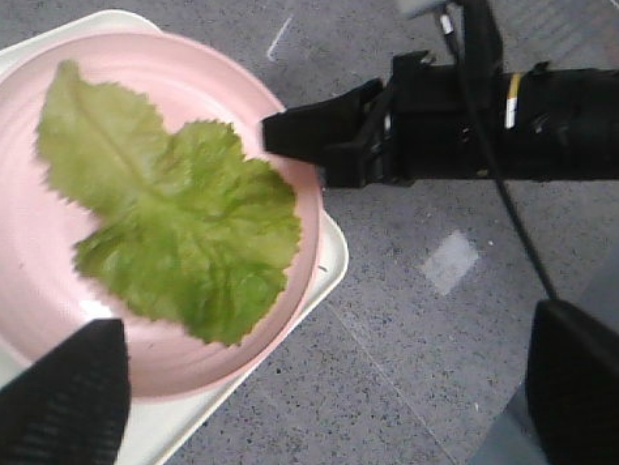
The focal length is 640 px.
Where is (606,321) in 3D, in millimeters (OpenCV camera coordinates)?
(539, 162, 1180)

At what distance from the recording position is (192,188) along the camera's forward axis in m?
0.38

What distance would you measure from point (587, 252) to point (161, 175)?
17.21 inches

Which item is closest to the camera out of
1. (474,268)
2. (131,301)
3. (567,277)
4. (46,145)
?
(46,145)

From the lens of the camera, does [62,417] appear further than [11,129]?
No

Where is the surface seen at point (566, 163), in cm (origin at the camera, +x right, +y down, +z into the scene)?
(12.9, -3.4, 32.1)

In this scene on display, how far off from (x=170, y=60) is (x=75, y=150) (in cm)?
9.7

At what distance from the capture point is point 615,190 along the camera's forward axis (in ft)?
2.25

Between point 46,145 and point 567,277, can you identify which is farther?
point 567,277

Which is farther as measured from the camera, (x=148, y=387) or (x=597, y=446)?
(x=148, y=387)

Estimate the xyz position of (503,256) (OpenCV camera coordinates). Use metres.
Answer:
(0.171, 0.021, 0.571)

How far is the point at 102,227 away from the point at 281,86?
0.701 ft

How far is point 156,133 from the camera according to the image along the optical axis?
36.8 cm

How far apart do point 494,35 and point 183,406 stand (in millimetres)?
272

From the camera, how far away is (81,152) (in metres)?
0.34

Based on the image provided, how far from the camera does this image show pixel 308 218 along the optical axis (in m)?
0.41

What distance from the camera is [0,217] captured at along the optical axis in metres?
0.36

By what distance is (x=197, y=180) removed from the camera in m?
0.38

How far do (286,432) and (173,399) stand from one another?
0.10 meters

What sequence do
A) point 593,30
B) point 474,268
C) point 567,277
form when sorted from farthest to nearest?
1. point 593,30
2. point 567,277
3. point 474,268

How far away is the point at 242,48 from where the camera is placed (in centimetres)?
53.2

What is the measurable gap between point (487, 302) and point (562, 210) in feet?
0.52

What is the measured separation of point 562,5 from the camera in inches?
31.50
